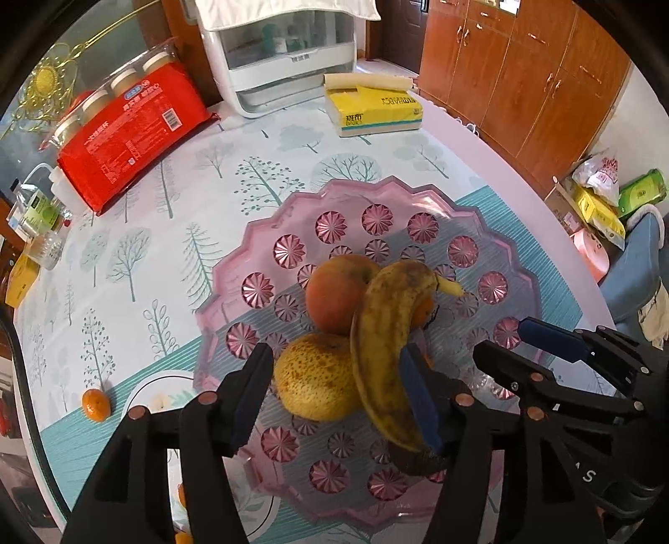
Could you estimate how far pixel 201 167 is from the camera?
34.0 centimetres

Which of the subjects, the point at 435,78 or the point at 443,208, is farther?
the point at 435,78

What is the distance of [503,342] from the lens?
18.2 centimetres

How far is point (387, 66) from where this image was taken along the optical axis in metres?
2.056

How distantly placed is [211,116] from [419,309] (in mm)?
508

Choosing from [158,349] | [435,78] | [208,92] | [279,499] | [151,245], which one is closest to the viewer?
[279,499]

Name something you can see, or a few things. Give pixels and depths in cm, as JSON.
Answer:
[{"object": "speckled yellow pear", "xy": [314, 379], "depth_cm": 15.2}, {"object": "pink scalloped plastic tray", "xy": [268, 234], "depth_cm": 20.7}]

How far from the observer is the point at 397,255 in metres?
0.237

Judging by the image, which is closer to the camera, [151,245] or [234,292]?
[234,292]

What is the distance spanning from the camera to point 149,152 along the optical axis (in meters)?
0.323

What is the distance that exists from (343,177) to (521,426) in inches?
12.41

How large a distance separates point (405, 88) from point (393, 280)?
1.125 ft

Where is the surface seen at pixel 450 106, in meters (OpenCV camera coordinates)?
(0.908, -1.372, 1.481)

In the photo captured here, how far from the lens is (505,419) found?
0.066m

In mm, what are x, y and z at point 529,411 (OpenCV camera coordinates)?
(70, 45, 63)

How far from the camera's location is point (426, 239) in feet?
0.744

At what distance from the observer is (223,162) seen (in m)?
0.339

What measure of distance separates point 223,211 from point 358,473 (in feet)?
1.036
